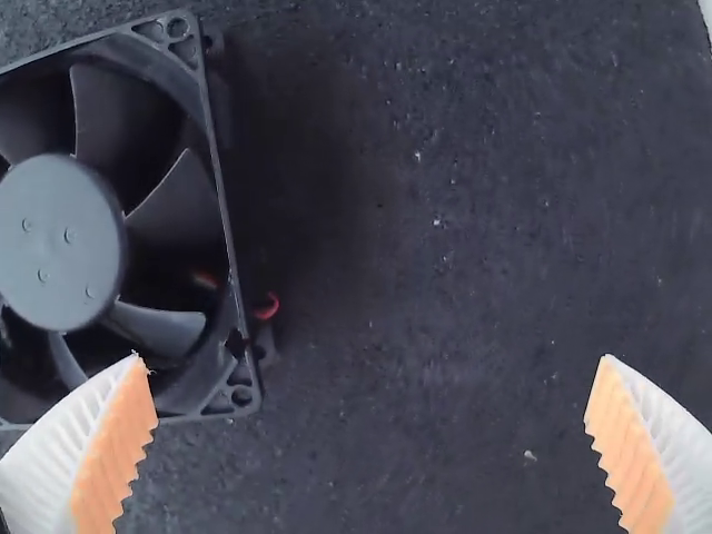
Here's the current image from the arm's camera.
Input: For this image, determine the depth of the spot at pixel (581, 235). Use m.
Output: Roughly 0.163 m.
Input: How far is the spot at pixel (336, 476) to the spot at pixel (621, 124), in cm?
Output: Roughly 13.5 cm.
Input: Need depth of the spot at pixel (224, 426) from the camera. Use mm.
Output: Roughly 175 mm.
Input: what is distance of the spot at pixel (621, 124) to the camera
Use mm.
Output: Roughly 155 mm.
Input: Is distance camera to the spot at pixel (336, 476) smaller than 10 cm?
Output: No.
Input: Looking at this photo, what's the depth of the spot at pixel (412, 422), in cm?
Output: Roughly 17.5 cm.
